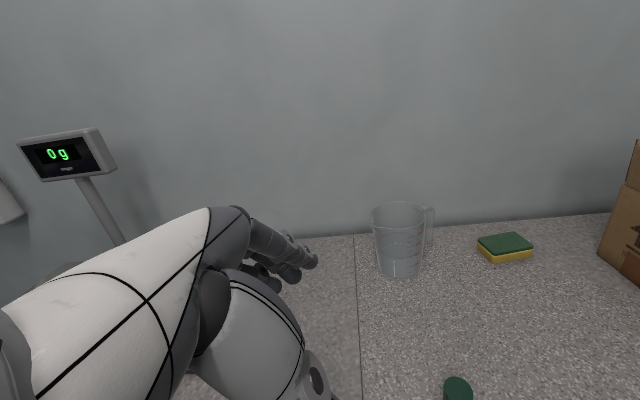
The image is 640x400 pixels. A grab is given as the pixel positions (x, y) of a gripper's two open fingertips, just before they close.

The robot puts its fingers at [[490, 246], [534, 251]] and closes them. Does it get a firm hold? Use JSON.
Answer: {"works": false, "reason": "finger_hits_object"}

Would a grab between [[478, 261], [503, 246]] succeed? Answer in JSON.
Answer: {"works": false, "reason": "finger_hits_object"}

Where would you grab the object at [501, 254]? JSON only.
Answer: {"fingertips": [[472, 245], [511, 263]]}

